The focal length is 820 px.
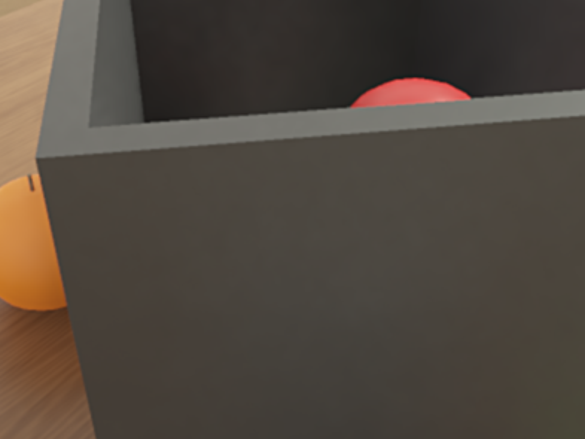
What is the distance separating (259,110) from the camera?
0.530 metres

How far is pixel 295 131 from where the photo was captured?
0.206 metres

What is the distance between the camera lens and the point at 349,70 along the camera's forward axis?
522 millimetres

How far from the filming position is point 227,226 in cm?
21.7

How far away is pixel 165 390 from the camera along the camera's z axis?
0.254 metres

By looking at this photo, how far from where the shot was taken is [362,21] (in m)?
0.502

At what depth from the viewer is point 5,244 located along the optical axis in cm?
42.0

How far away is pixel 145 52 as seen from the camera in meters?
0.492

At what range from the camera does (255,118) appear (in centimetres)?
21.0
